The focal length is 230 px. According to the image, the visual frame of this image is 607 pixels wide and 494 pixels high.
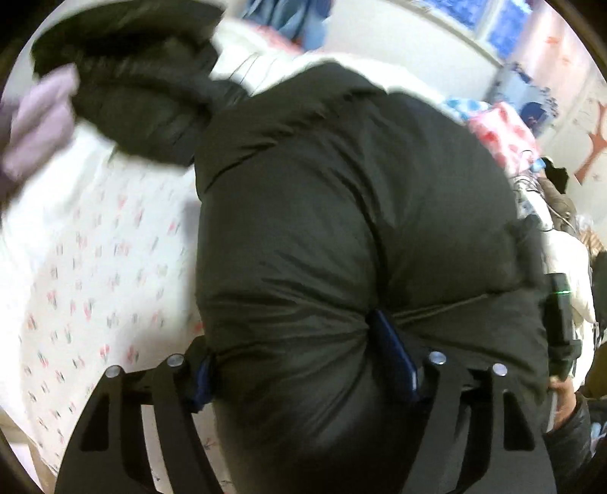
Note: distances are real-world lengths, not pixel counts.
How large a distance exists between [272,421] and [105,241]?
0.904 feet

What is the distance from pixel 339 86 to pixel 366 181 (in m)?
0.071

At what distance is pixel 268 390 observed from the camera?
6.9 cm

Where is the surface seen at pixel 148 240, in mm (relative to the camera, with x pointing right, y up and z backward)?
(-178, 16, -223)

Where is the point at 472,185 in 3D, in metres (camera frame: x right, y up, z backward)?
(0.101, 0.041, -0.110)

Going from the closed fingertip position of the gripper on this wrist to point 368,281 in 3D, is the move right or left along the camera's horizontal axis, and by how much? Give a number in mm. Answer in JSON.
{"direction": "right", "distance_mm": 28}

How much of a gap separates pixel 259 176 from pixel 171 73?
0.384 m

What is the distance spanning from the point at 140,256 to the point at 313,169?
21.9cm

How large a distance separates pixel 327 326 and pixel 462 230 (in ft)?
0.297

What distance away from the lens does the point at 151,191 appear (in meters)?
0.255

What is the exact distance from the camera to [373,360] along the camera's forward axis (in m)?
0.086

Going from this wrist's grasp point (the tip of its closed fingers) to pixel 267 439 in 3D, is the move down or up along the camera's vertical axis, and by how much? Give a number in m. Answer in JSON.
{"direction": "down", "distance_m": 0.028}

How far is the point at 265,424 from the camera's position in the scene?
0.063 meters

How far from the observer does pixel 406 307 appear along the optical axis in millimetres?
113

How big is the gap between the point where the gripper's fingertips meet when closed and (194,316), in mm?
127

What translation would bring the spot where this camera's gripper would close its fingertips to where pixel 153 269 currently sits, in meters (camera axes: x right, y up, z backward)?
(-0.159, 0.018, -0.078)

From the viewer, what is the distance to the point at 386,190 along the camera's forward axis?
0.103 metres

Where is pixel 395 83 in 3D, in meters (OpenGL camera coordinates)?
(0.322, 0.605, -0.618)

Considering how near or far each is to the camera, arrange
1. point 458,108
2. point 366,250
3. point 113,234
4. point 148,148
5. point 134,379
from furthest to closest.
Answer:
point 458,108 > point 148,148 > point 113,234 > point 366,250 > point 134,379

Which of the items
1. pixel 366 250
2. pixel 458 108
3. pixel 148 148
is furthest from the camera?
pixel 458 108

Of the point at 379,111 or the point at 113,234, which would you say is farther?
the point at 113,234

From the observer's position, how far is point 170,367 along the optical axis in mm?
66

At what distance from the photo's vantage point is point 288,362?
7.1 cm

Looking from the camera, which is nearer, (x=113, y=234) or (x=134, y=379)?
(x=134, y=379)

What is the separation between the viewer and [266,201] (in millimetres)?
92

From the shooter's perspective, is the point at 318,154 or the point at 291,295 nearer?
the point at 291,295

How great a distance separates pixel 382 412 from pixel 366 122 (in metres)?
0.137
